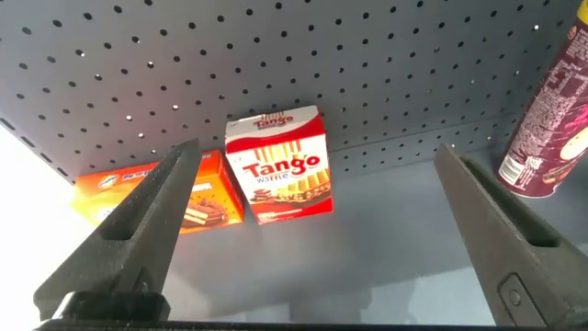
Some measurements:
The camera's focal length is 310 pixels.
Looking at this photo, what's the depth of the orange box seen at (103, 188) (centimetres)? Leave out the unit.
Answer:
33.4
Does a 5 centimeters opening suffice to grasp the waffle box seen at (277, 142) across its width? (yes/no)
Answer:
No.
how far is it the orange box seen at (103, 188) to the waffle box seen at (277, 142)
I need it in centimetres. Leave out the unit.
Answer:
20.4
